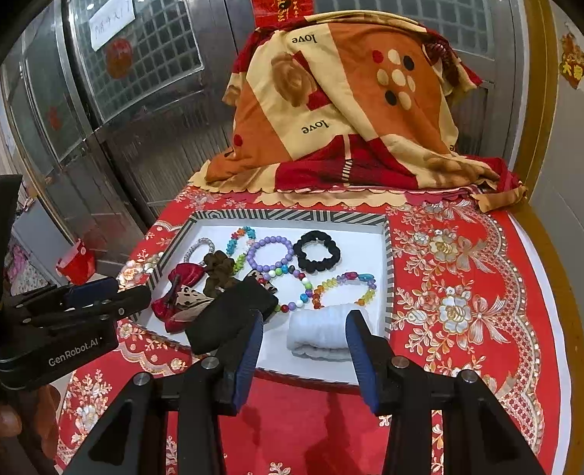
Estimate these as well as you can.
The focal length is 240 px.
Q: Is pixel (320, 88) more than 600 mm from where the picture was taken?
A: No.
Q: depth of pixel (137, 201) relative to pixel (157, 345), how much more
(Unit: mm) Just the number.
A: 829
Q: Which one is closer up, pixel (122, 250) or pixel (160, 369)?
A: pixel (160, 369)
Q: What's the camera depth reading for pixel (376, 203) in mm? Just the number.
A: 395
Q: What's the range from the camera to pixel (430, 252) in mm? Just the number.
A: 301
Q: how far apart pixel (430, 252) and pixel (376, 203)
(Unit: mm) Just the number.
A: 133
